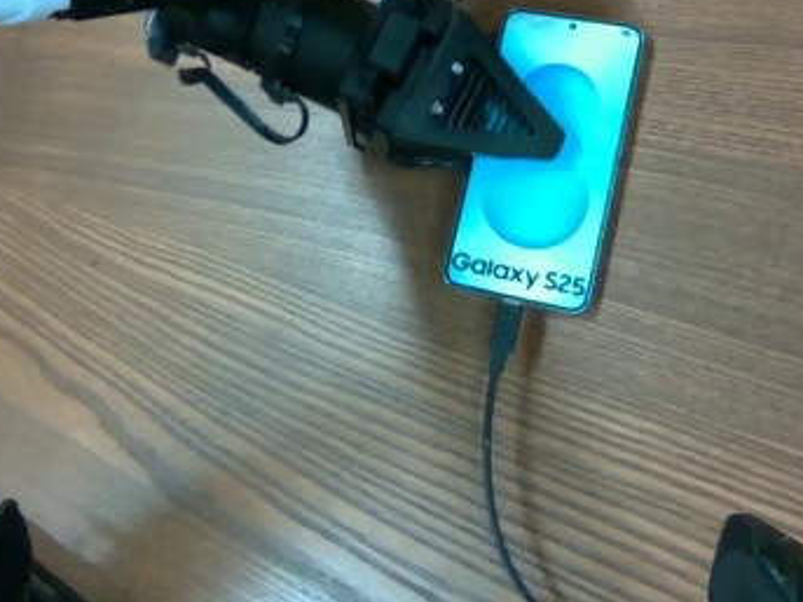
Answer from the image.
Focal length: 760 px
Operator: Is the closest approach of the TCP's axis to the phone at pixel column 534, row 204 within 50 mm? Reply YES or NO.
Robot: NO
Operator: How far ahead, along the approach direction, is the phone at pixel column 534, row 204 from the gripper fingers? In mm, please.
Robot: 278
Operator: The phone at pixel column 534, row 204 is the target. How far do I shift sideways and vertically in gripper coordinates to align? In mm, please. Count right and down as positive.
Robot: (78, 52)
